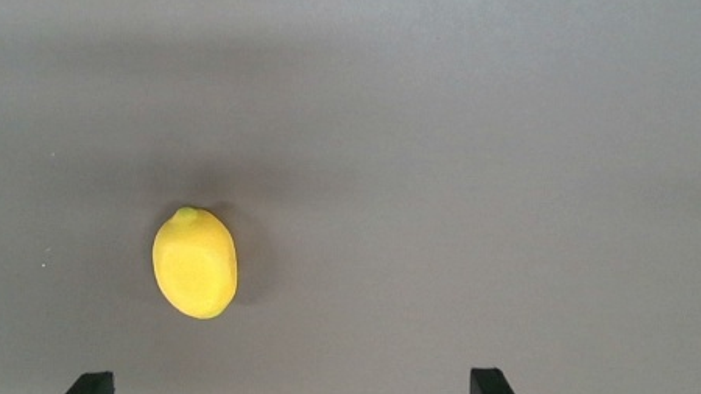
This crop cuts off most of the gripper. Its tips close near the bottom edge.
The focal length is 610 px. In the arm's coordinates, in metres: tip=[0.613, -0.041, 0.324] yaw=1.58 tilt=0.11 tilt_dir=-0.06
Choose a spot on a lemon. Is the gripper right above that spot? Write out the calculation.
Lemon: pixel (195, 267)
Where the gripper would land: (317, 144)
Offset right in the image: about -0.092 m
Offset up in the image: about -0.083 m
Image right, in the arm's axes = (cos(yaw), sin(yaw)) = (cos(1.58), sin(1.58)) = (-0.009, 1.000)
Image up, in the arm's axes = (-sin(yaw), cos(yaw)) = (-1.000, -0.009)
Move = offset right * image right + offset up * image up = -0.092 * (-0.009, 1.000) + (-0.083) * (-1.000, -0.009) = (0.084, -0.091) m
Target = tip + move = (0.613, -0.041) + (0.084, -0.091) = (0.697, -0.132) m
Length of the move = sqrt(0.084^2 + (-0.091)^2) = 0.124 m
Lined up (within 0.02 m)? 0.124 >= 0.02, so no
